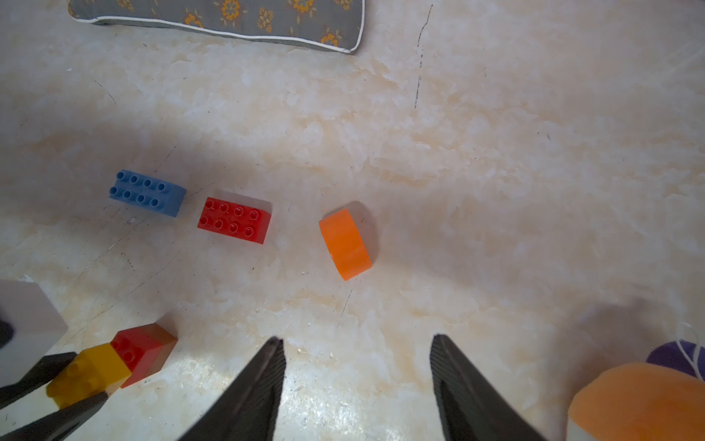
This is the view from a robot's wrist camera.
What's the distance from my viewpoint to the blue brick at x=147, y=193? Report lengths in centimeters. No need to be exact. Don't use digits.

twenty-six centimetres

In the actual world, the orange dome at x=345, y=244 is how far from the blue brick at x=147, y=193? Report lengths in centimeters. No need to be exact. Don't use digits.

twenty-two centimetres

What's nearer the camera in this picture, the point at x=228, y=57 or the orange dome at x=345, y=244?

the orange dome at x=345, y=244

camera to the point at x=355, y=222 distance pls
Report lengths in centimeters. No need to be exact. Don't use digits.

twenty-seven centimetres

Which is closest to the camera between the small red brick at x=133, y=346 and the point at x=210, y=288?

the small red brick at x=133, y=346

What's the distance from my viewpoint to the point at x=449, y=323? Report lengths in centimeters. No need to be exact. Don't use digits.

twenty-five centimetres

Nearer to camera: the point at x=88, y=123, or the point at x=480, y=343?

the point at x=480, y=343

